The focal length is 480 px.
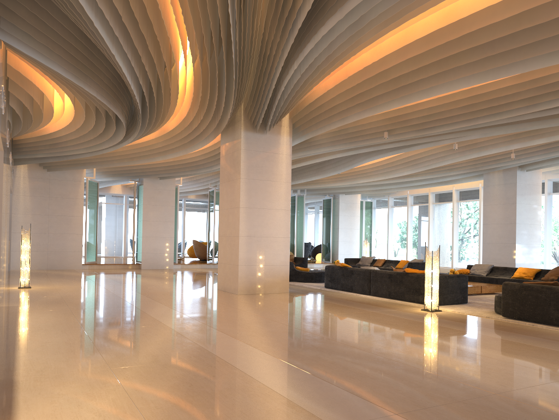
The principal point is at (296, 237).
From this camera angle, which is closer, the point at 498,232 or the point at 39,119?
the point at 39,119

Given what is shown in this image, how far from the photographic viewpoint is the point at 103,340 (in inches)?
213

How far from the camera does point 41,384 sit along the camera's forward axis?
3752 mm

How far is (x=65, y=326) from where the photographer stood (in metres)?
6.21

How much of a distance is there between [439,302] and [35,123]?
10490 mm

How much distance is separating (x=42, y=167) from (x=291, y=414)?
17146 mm

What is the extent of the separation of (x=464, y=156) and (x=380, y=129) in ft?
12.1

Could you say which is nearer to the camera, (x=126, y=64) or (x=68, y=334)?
(x=68, y=334)

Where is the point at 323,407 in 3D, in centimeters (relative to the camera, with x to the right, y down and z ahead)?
(19, 117, 336)

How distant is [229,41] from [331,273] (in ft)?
18.8

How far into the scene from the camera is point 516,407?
344cm

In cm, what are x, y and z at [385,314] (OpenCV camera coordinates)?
(146, 125, 793)

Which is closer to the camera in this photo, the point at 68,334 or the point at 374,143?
the point at 68,334

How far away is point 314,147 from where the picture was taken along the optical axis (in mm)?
12573

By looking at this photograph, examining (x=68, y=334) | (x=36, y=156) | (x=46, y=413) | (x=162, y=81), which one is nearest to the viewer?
(x=46, y=413)

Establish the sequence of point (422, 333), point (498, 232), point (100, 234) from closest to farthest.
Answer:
1. point (422, 333)
2. point (498, 232)
3. point (100, 234)

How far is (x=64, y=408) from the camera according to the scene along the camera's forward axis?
3230 millimetres

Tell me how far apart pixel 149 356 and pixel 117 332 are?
4.51 feet

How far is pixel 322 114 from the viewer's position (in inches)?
390

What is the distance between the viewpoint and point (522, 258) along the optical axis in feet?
49.6

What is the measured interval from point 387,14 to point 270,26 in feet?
5.55

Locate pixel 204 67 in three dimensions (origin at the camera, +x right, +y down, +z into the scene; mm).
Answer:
(-1895, -3532, 10050)

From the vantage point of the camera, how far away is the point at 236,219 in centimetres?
1054
